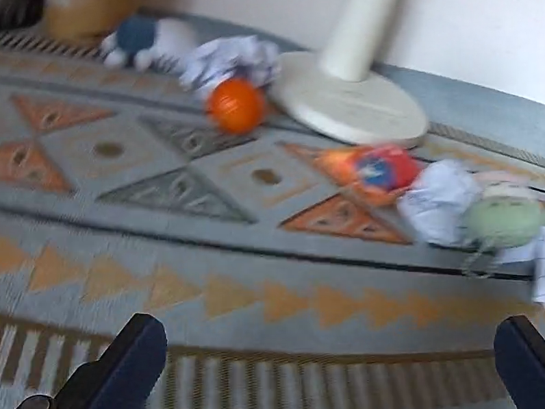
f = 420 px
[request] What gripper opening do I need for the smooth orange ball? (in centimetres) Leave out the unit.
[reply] 4
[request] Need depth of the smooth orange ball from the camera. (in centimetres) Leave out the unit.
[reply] 26
